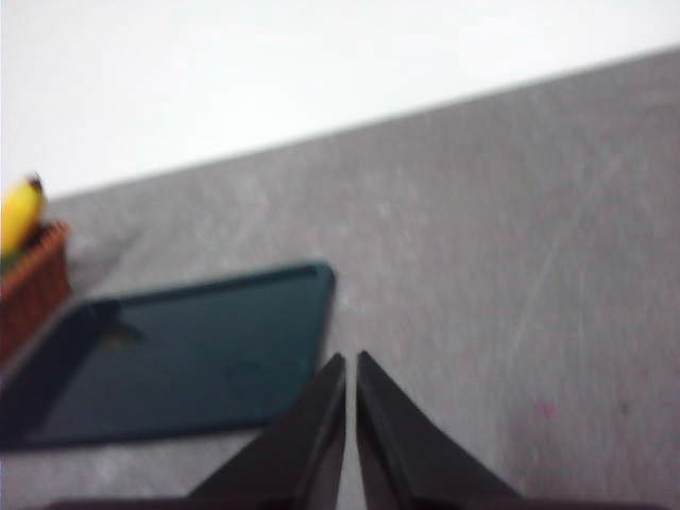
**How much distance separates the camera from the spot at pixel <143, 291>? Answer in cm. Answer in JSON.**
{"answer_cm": 46.3}

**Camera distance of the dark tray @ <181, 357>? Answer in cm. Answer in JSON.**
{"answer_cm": 36.4}

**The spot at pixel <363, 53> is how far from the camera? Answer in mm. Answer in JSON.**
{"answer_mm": 647}

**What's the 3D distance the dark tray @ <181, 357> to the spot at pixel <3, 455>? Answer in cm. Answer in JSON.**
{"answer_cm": 13.3}

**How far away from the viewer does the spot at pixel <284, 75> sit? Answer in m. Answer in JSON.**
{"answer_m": 0.674}

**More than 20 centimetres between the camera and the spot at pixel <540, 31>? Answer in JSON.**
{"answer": true}

